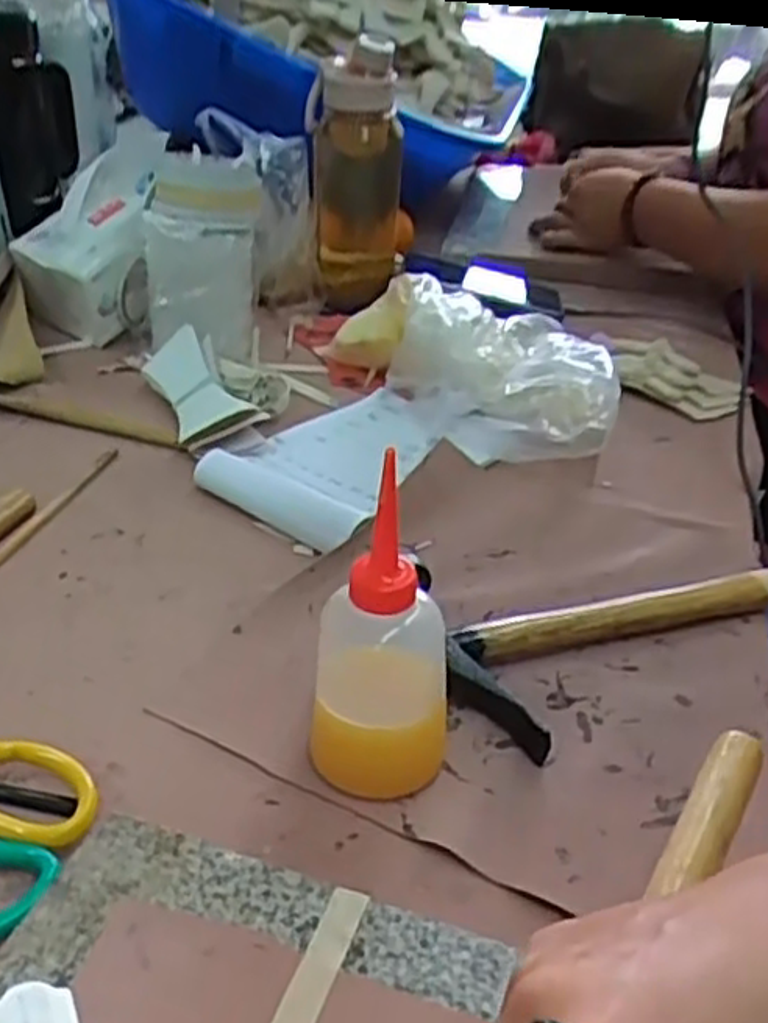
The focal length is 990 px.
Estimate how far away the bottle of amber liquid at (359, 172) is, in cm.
94.5
